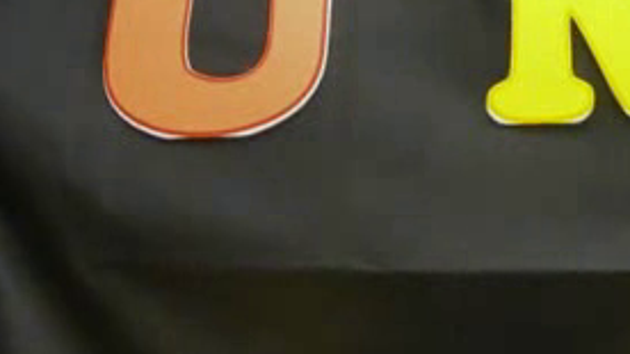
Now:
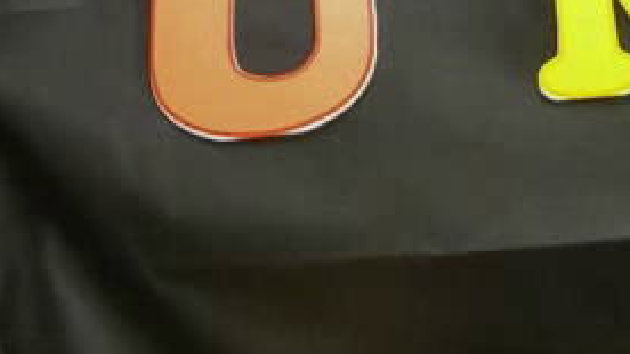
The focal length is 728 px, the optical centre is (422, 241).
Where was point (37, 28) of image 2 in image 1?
[2, 11]
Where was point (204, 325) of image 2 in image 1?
[134, 322]
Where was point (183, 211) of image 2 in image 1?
[120, 206]
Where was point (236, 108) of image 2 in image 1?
[183, 106]
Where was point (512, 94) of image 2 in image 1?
[459, 114]
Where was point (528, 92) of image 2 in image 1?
[475, 113]
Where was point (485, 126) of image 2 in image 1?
[428, 144]
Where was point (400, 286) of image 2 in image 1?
[325, 299]
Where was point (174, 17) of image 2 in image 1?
[133, 10]
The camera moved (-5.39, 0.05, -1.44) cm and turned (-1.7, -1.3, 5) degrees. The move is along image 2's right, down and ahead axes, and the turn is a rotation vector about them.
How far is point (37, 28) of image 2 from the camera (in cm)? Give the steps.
Same point in image 1: (2, 11)
Lens distortion: too large to triangulate
Depth by eye ≈ 75.9 cm
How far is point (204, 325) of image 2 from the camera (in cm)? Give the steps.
Same point in image 1: (134, 322)
Lens distortion: too large to triangulate
Depth by eye ≈ 77.2 cm
